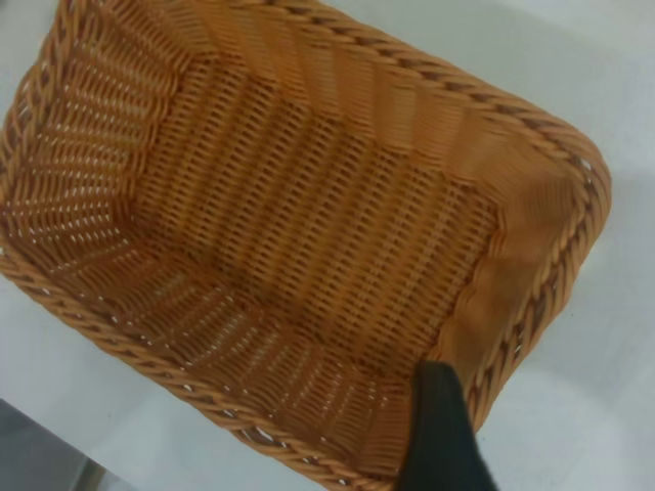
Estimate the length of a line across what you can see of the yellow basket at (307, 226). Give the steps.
True size: about 20.7 cm
Edge pixels: (189, 402), (373, 28)
Apparent size = sqrt((373 - 189)^2 + (402 - 28)^2) = 417 px
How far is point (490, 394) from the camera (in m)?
0.28
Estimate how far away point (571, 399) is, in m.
0.35
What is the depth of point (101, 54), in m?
0.35
